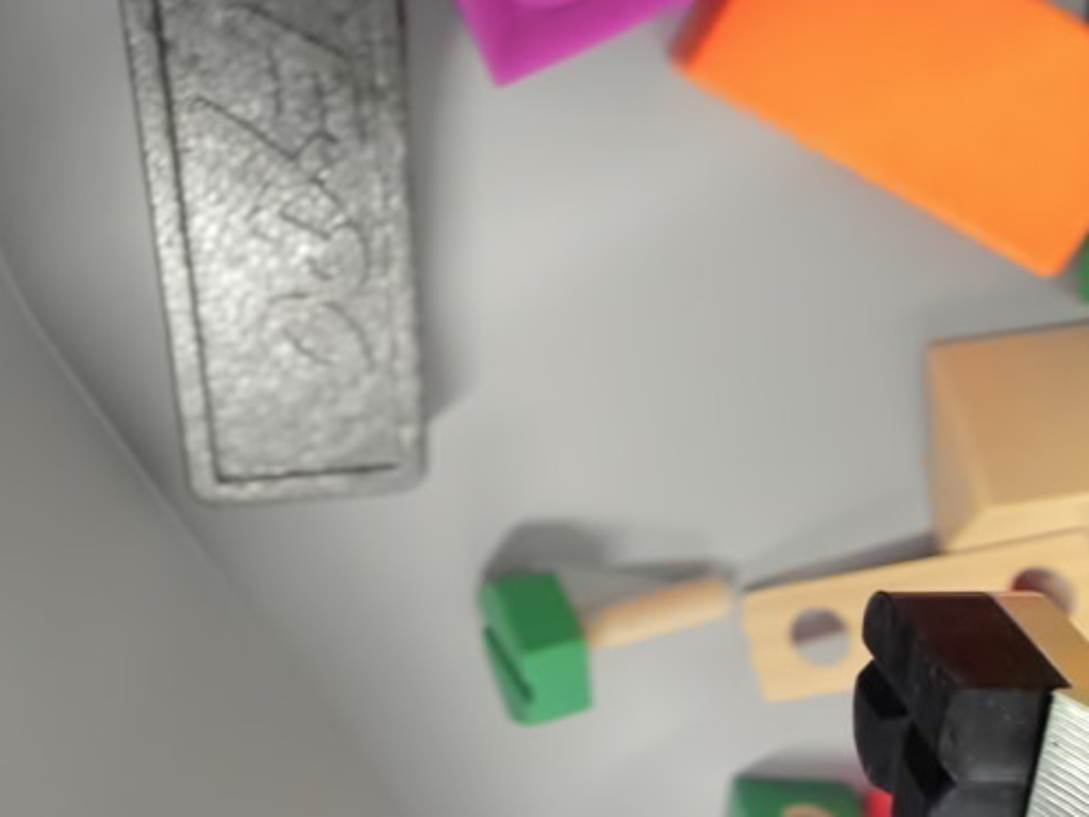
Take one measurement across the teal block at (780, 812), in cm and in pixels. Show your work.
True size ≈ 3.3 cm
Edge pixels: (730, 812), (862, 812)
Size in the image = 862 - 730 = 132 px
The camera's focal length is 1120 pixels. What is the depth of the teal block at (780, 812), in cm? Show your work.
Distance = focal length × true size / size in the image = 1120 × 3.3 / 132 = 28.0 cm
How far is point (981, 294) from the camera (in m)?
0.256
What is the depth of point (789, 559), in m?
0.275
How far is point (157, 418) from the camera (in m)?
0.242
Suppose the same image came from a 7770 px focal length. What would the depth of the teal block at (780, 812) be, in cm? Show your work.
Distance = focal length × true size / size in the image = 7770 × 3.3 / 132 = 194.2 cm
